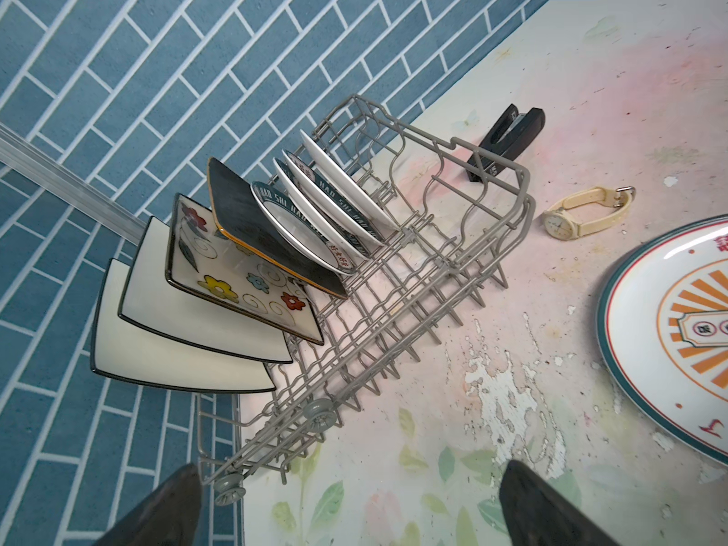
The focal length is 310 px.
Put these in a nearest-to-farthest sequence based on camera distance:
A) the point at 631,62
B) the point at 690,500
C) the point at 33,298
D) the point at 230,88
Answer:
the point at 690,500
the point at 33,298
the point at 631,62
the point at 230,88

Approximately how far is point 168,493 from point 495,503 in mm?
260

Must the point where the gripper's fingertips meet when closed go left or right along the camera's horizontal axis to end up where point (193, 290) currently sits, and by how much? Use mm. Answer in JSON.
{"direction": "left", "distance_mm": 164}

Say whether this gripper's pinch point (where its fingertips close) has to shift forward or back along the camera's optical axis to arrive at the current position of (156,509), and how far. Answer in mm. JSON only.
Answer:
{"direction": "back", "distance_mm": 30}

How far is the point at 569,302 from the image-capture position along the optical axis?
0.952ft

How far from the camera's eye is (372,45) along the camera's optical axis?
55.1cm

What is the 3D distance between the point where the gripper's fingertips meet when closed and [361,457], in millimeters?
256

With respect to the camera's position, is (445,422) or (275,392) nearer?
(445,422)

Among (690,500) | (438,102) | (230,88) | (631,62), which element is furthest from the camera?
(438,102)

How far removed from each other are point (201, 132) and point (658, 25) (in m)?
0.651

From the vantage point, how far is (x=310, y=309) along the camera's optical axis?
0.445m

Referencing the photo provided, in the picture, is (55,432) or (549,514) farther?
(55,432)

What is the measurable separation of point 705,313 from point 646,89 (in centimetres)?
25.9

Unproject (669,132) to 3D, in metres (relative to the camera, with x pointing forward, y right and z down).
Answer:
(0.326, 0.302, -0.129)

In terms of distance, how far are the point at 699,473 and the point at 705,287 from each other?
0.407 ft

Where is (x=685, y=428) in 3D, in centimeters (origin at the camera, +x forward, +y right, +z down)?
(20.4, 21.0, 9.6)

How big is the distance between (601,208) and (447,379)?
22.3cm

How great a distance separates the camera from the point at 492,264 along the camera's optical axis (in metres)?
0.327

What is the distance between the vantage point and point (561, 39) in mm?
482

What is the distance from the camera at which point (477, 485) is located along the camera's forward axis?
9.90 inches

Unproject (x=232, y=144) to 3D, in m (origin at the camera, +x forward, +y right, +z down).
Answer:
(0.562, -0.242, -0.217)

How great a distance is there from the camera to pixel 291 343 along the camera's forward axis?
18.00 inches

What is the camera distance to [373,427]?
32.4cm

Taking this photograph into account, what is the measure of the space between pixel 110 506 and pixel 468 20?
840mm

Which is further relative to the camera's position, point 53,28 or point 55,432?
point 53,28

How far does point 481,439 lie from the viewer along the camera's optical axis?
268 millimetres

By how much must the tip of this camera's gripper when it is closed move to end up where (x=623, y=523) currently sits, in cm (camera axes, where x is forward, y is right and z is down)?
(11.0, 17.7, 10.0)
